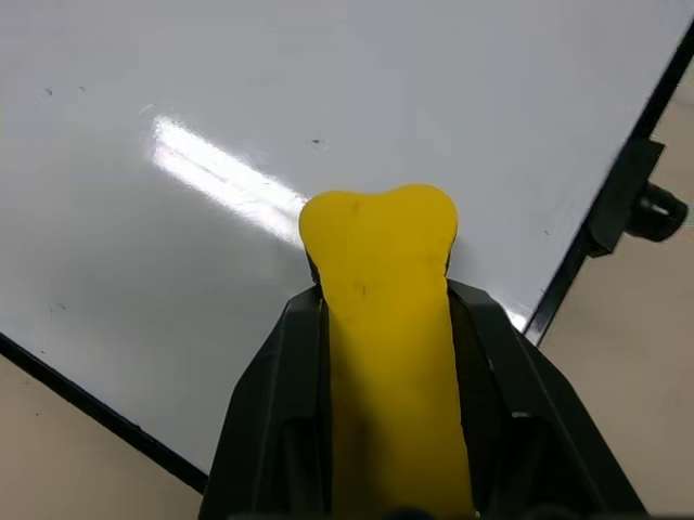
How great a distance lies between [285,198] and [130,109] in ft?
0.175

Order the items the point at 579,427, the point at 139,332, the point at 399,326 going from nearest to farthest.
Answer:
the point at 579,427
the point at 399,326
the point at 139,332

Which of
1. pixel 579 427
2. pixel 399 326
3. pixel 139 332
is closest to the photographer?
pixel 579 427

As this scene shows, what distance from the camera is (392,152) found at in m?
0.118

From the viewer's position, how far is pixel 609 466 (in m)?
0.058

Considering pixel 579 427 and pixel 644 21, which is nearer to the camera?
pixel 579 427

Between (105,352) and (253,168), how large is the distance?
6.2 centimetres

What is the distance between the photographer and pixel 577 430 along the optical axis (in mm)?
61

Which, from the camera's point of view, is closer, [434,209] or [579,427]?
[579,427]

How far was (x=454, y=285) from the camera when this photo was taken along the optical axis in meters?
0.094

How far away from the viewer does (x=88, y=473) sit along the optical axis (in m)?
0.116

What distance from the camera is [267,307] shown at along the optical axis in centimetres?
11.2

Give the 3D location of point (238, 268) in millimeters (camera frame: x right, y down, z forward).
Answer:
(-28, 2, 114)

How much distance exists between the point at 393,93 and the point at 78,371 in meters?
0.113

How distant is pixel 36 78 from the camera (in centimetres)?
12.6

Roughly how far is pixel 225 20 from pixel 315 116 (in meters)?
0.042

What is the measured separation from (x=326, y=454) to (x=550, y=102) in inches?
4.29

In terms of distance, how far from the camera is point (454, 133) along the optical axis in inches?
4.67

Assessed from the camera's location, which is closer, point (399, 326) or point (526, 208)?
point (399, 326)

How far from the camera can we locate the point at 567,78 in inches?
4.72

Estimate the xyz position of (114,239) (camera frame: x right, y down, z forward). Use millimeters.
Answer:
(-62, -5, 117)

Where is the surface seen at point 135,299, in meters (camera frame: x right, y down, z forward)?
(-0.055, 0.011, 0.113)

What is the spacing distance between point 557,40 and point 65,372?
163 mm
